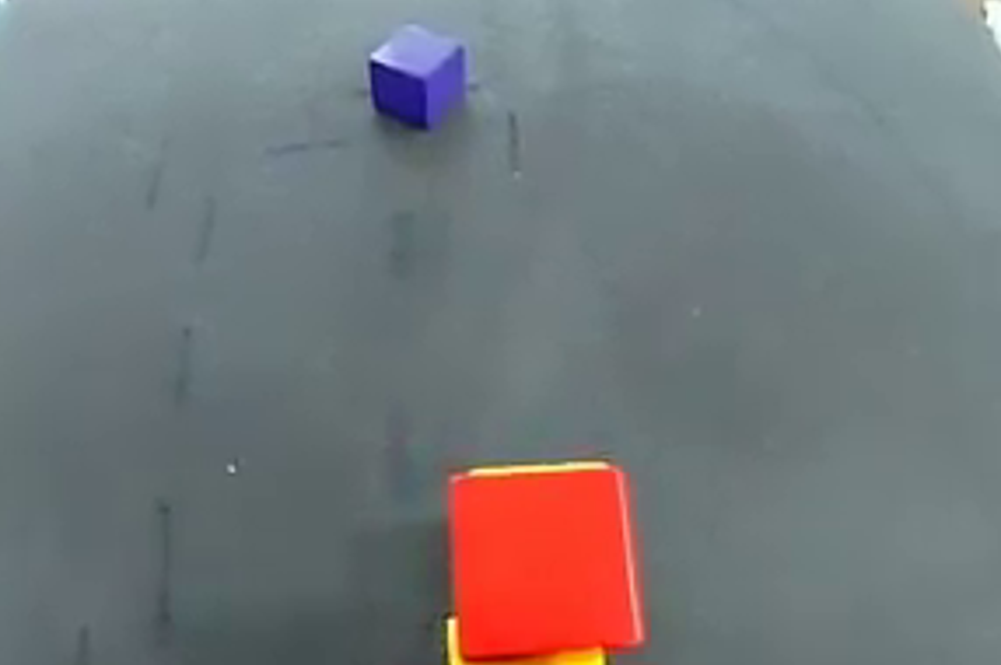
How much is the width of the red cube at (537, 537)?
My estimate is 2.9 cm.

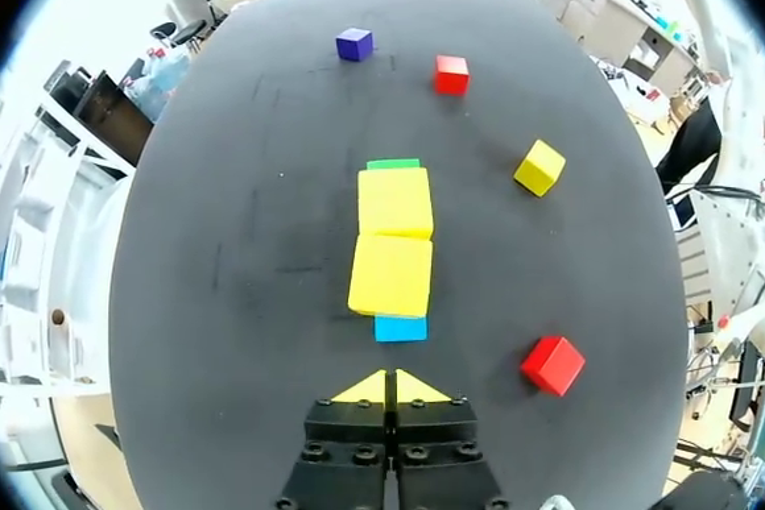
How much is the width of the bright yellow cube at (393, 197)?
My estimate is 3.1 cm.

